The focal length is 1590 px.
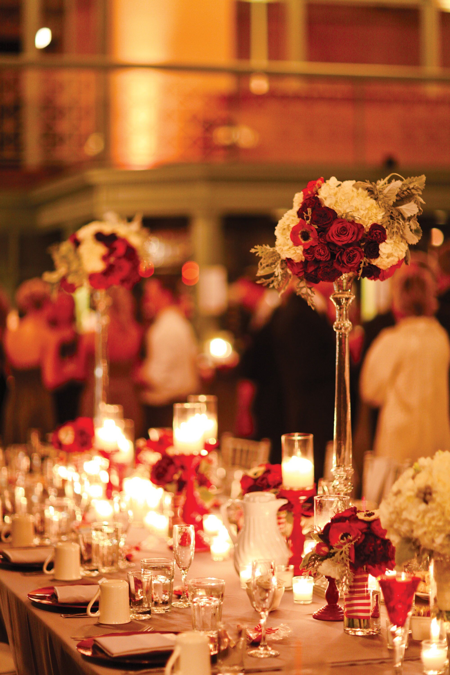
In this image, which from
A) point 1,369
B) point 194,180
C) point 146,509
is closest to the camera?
point 146,509

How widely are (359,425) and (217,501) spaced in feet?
11.7

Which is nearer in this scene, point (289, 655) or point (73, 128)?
point (289, 655)

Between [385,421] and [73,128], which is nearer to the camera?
[385,421]

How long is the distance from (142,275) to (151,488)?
1880 millimetres

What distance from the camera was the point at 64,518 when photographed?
527 cm

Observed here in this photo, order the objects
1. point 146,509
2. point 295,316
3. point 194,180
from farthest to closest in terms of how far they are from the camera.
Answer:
1. point 194,180
2. point 295,316
3. point 146,509

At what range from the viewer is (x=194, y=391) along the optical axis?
42.0 feet

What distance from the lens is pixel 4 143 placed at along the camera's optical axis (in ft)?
60.1

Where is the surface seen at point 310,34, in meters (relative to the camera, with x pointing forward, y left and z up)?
(18.80, -1.01, 3.60)

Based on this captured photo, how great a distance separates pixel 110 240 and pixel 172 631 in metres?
4.27

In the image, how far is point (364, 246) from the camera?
14.4 ft

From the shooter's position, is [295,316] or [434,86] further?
[434,86]

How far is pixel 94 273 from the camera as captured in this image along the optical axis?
24.8 feet

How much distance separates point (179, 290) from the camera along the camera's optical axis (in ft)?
58.8

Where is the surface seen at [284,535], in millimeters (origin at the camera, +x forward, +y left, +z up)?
(4773, -178, -595)

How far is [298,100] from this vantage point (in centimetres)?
1820

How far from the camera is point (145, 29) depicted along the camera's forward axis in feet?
60.2

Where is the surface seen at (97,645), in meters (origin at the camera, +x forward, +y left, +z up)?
(3.30, 0.27, -0.64)

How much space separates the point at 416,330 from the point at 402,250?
3421mm

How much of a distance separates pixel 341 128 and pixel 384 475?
12657 mm

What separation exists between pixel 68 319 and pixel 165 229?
7.18 metres

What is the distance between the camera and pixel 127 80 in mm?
18269
